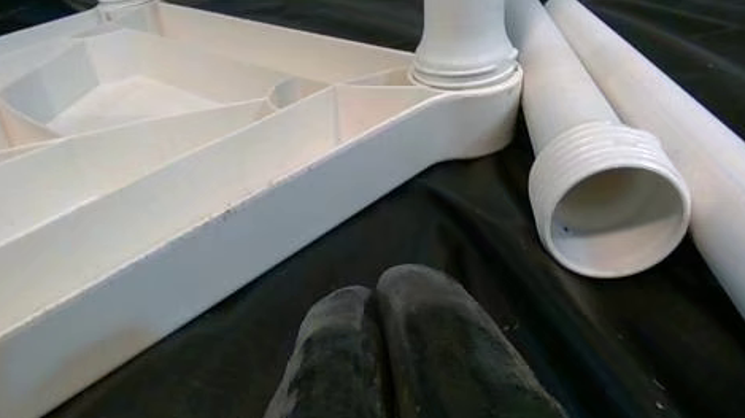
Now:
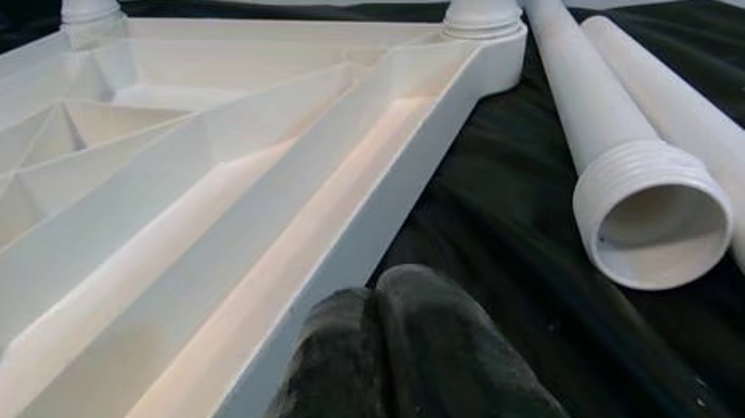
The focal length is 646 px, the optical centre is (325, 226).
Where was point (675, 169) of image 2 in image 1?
[632, 151]
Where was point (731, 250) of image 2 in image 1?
[689, 234]
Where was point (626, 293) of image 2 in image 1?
[582, 281]
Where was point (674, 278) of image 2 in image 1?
[631, 265]
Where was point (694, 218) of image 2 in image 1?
[652, 202]
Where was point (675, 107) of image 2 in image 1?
[636, 86]
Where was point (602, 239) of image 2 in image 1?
[562, 225]
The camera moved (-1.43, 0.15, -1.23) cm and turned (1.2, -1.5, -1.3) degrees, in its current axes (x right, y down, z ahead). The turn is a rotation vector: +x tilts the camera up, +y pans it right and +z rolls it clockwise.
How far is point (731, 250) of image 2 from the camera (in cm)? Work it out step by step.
Same point in image 1: (689, 234)
Lens distortion: small
Without the rotation = (689, 234) rotated by (-1.2, 1.5, 1.3) degrees = (711, 256)
Disparity in x = 711 - 731 = -20 px
Pixels from centre = 711 - 325 = 386 px
Depth = (focal length * move right - pixels from centre * move ahead) / disparity = (646 * (-1.43) - 386 * (-1.23)) / (-20) = (-923.78 - (-474.78)) / (-20) = -449 / (-20) = 22.4 cm
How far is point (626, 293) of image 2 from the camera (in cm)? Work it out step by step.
Same point in image 1: (582, 281)
Lens distortion: small
Without the rotation = (582, 281) rotated by (-1.2, 1.5, 1.3) degrees = (601, 301)
Disparity in x = 601 - 626 = -25 px
Pixels from centre = 601 - 325 = 276 px
Depth = (focal length * move right - pixels from centre * move ahead) / disparity = (646 * (-1.43) - 276 * (-1.23)) / (-25) = (-923.78 - (-339.48)) / (-25) = -584.3 / (-25) = 23.4 cm
